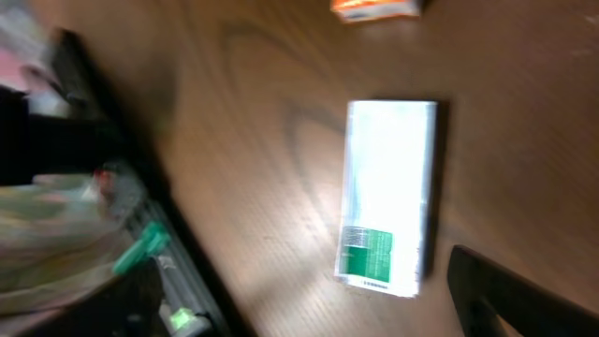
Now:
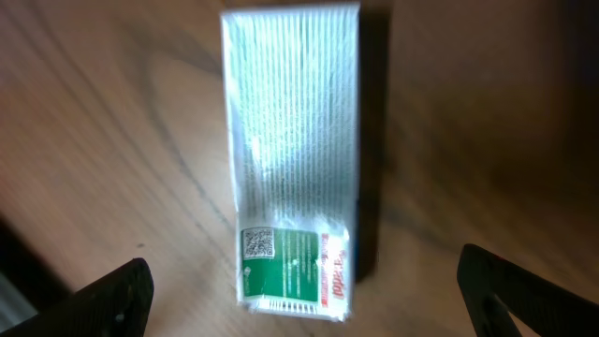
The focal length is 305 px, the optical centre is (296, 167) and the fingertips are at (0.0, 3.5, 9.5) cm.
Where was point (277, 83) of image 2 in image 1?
[380, 140]
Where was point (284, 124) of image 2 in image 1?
[380, 163]
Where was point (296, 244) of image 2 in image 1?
[378, 240]
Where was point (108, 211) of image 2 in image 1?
[249, 211]
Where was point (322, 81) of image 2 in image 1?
[408, 143]
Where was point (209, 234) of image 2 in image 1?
[314, 234]
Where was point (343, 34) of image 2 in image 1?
[423, 117]
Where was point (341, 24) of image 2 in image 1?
[423, 112]
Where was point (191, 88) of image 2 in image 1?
[320, 138]
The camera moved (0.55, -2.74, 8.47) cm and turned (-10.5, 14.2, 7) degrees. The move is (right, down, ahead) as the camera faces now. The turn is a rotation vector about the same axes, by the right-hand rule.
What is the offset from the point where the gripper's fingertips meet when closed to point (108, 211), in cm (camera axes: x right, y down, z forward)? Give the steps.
In image 1: (249, 211)
Lens distortion: small
Without the rotation = (249, 211) rotated by (10.5, -14.2, -7) degrees = (171, 166)
Shift in x = 171 − 108 = 63 px
Pixels from centre = 171 − 296 = -125 px
Depth = (focal length × move right − pixels from centre × move ahead) ÷ shift = (305 × 0.55 − (-125) × 8.47) ÷ 63 = (167.75 − (-1058.75)) ÷ 63 = 1226.5 ÷ 63 = 19.5 cm
Right of the camera ≈ -12.2 cm
Down from the camera ≈ 2.8 cm
From the fingertips = (right, down, depth) − fingertips = (-12.2, 2.8, 19.5) − (0.0, 3.5, 9.5) = (-12.2, -0.7, 10.0) cm
Between the fingers? no
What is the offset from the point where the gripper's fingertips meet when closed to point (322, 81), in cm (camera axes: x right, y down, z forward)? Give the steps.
In image 1: (408, 143)
Lens distortion: small
Without the rotation = (408, 143) rotated by (10.5, -14.2, -7) degrees = (323, 79)
Shift in y = 79 − 81 = -2 px, too small to triangulate
Depth by eye ≈ 10.8 cm
Right of the camera = (x − centre x) × depth ÷ focal length = (322 − 296) × 10.8 ÷ 305 = 0.9 cm
Down from the camera = (y − centre y) × depth ÷ focal length = (81 − 167) × 10.8 ÷ 305 = -3.0 cm
From the fingertips = (right, down, depth) − fingertips = (0.9, -3.0, 10.8) − (0.0, 3.5, 9.5) = (0.9, -6.5, 1.3) cm
Between the fingers? no
